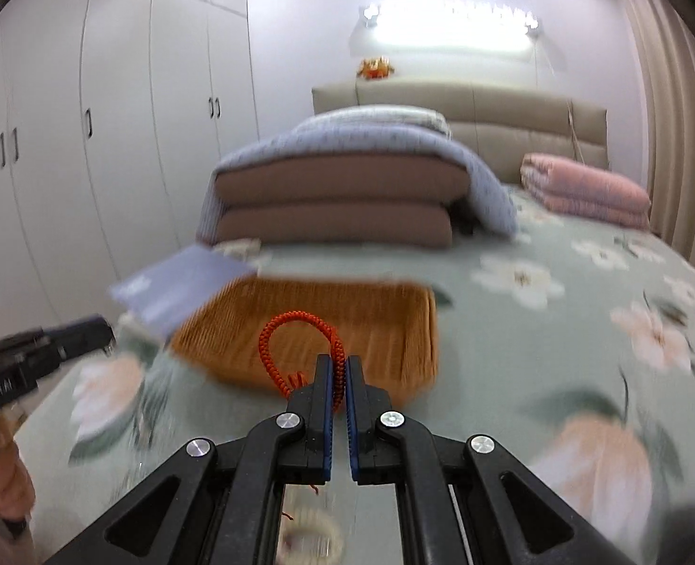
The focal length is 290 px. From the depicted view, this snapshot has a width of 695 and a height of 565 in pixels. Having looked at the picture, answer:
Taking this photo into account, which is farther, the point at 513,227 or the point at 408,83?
the point at 408,83

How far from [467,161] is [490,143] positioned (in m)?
1.06

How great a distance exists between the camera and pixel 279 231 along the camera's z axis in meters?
0.69

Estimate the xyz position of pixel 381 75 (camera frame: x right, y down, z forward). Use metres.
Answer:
(0.215, -1.252, 1.425)

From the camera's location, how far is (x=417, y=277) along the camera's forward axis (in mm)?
521

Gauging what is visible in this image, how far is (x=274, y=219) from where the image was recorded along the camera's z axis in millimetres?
684

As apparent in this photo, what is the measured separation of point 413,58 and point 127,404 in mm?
2047

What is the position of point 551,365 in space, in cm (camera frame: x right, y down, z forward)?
(25.7, 10.2, 28.9)

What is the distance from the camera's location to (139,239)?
1.06 metres

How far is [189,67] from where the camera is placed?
1107 millimetres

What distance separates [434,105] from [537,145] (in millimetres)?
636

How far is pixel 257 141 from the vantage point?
1880 mm

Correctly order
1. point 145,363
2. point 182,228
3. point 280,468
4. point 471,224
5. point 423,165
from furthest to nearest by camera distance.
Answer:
point 182,228
point 471,224
point 423,165
point 145,363
point 280,468

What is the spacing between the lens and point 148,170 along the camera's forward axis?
105.3 centimetres

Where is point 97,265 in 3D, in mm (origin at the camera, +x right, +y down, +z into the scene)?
(-1007, -75, 854)

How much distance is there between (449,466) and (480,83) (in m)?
1.83

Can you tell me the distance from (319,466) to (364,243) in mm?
633

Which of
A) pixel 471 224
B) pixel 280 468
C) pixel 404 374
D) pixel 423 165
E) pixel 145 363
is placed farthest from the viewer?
pixel 471 224

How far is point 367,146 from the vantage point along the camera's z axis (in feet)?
1.96

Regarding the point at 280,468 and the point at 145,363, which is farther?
the point at 145,363

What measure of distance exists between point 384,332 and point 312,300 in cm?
10.9

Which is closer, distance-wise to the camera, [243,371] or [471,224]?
[243,371]

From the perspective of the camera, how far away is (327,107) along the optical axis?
1521 millimetres
